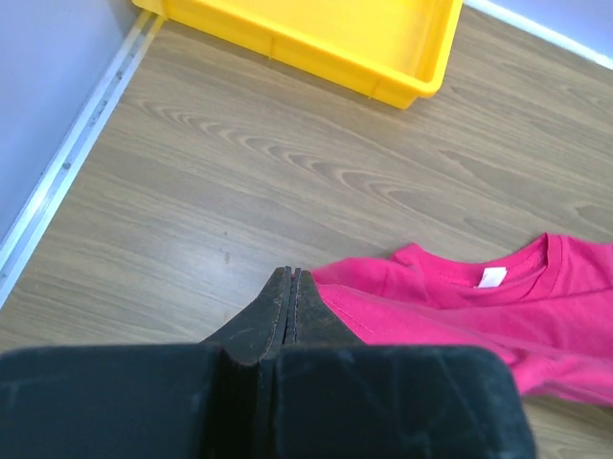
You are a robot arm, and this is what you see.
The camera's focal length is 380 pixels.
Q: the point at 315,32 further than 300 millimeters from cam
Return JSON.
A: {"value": true}
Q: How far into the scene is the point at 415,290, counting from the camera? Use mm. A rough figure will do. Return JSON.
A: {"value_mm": 350}
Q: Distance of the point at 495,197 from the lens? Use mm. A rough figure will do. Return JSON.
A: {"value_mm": 449}
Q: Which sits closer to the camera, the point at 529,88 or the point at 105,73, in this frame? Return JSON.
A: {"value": "point at 105,73"}
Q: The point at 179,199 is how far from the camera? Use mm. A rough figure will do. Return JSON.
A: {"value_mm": 384}
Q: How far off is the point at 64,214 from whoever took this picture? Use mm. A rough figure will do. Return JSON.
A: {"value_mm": 363}
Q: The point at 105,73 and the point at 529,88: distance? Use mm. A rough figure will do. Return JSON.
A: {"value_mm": 532}
